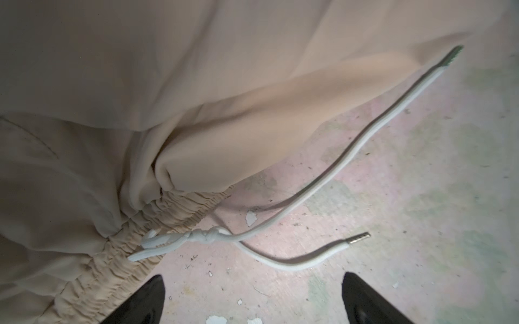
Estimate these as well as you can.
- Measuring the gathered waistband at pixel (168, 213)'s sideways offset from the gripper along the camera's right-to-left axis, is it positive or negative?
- positive
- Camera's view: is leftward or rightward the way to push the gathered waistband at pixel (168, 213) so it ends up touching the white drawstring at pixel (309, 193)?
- rightward
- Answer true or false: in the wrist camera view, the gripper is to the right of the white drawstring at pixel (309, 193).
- false
